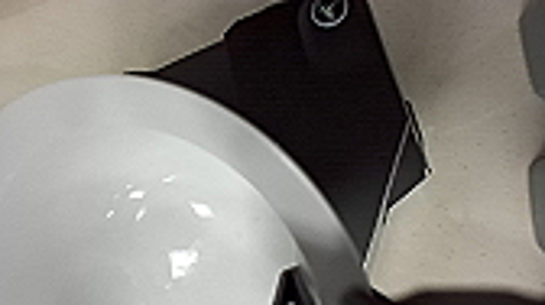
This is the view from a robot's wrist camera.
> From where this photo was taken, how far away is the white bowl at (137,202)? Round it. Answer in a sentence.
Along the camera's viewing axis, the white bowl at (137,202) is 7 in out.
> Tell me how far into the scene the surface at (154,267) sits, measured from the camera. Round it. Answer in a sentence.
The surface at (154,267) lies at roughly 7 in from the camera.
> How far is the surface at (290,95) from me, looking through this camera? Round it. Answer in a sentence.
The surface at (290,95) appears at a camera distance of 17 in.
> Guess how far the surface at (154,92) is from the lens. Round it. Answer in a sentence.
From the lens, the surface at (154,92) is about 5 in away.
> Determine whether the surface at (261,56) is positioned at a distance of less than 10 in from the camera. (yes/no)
No.
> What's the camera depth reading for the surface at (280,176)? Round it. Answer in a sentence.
From the viewpoint of this photo, the surface at (280,176) is 5 in away.
